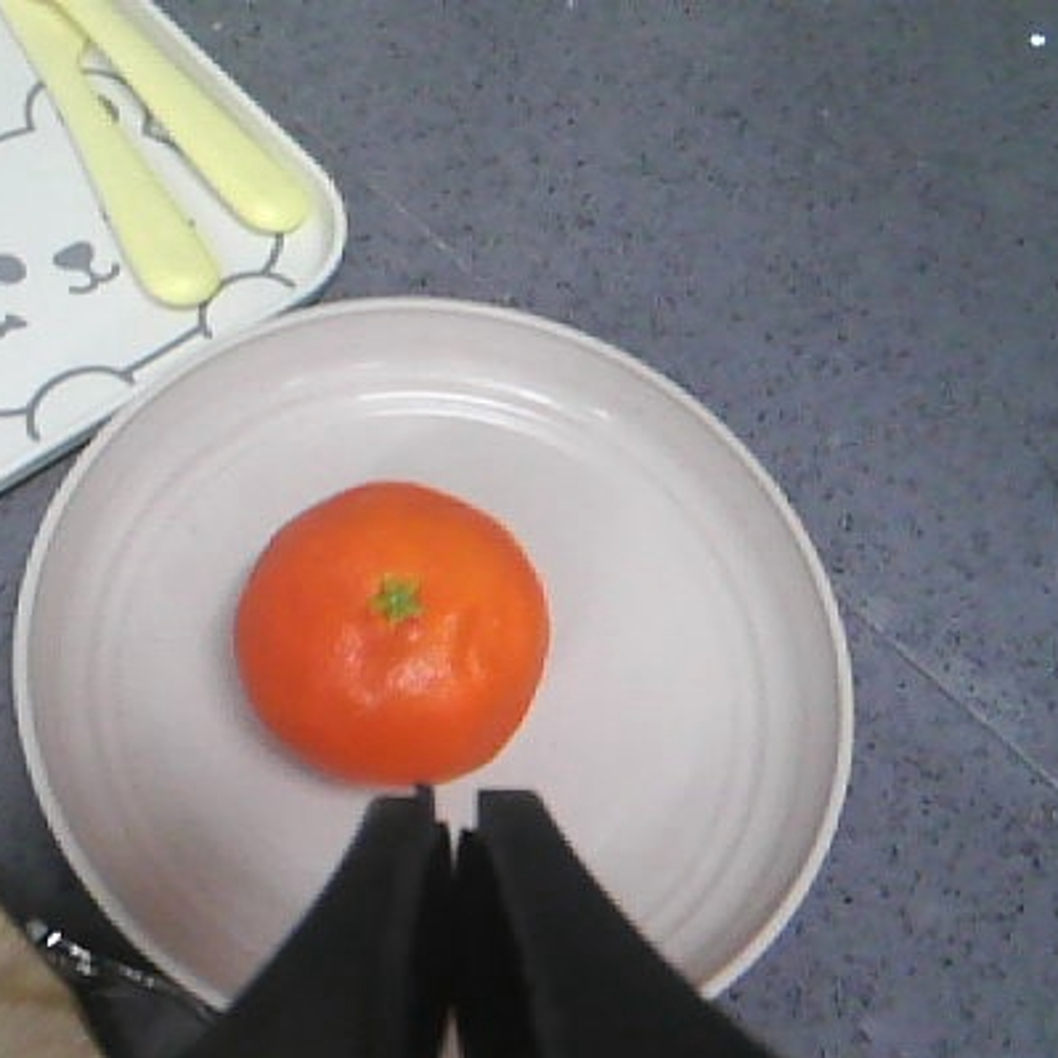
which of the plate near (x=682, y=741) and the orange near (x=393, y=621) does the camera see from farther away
plate
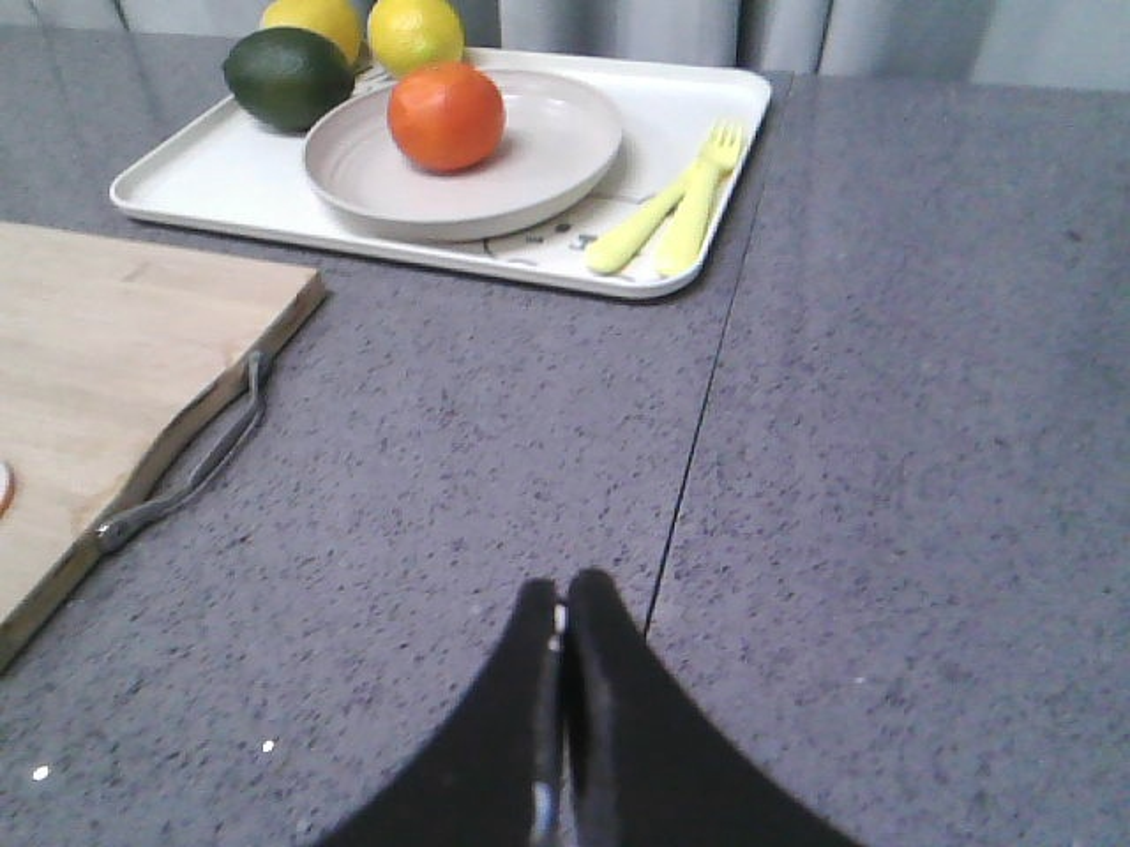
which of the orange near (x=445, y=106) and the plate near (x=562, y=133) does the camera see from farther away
plate
